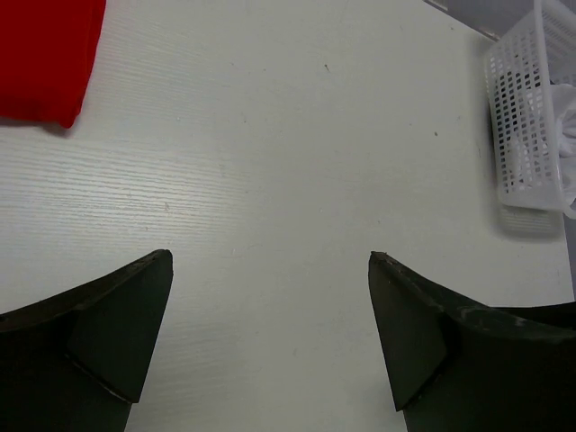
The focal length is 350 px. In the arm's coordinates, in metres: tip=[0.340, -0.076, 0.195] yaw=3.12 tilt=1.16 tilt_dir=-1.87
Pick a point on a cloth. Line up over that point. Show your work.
Cloth: pixel (49, 38)
Going straight down, the gripper lands at: (163, 273)
Gap right in the picture ~ -0.102 m
Gap up in the picture ~ 0.166 m
Picture right, in the arm's axes = (cos(yaw), sin(yaw)) = (cos(3.12), sin(3.12)) = (-1.000, 0.022)
Picture up, in the arm's axes = (-sin(yaw), cos(yaw)) = (-0.022, -1.000)
Move = gap right * picture right + gap up * picture up = -0.102 * (-1.000, 0.022) + 0.166 * (-0.022, -1.000) = (0.098, -0.168) m
Target = tip + move = (0.340, -0.076) + (0.098, -0.168) = (0.438, -0.244) m
Length of the move = sqrt(0.098**2 + (-0.168)**2) = 0.194 m
Already lined up (within 0.02 m)? 0.194 >= 0.02, so no
